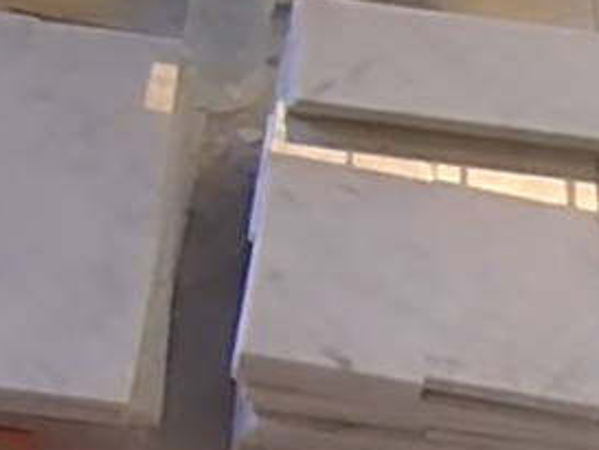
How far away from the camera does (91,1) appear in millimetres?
1166

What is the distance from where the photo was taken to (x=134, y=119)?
87.4cm

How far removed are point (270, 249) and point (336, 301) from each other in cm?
5.3

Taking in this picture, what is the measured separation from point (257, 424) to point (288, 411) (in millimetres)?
23

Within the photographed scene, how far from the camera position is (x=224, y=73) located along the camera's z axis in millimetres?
1007

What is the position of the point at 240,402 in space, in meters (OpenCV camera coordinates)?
(-0.034, 0.101, 0.748)

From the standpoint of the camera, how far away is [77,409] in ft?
2.425

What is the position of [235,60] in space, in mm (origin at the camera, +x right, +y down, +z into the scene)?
(-48, -125, 1003)

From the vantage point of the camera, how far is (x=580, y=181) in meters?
0.824

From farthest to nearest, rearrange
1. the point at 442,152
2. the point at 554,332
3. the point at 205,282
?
1. the point at 205,282
2. the point at 442,152
3. the point at 554,332

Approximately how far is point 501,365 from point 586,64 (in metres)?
0.245

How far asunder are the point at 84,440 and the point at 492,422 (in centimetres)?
25.5

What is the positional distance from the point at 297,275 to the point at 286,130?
4.51 inches

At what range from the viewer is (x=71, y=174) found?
83.6cm

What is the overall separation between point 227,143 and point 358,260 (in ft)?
0.934

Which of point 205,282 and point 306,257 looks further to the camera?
point 205,282

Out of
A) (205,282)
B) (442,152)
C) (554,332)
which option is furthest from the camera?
(205,282)

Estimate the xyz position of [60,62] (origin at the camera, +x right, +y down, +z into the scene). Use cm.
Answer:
(-16.6, -11.3, 91.3)

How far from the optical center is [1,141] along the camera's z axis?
2.769ft

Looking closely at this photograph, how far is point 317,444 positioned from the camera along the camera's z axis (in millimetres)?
771

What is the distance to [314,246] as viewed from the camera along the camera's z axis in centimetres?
76.8

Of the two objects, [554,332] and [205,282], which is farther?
[205,282]

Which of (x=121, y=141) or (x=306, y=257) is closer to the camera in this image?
(x=306, y=257)
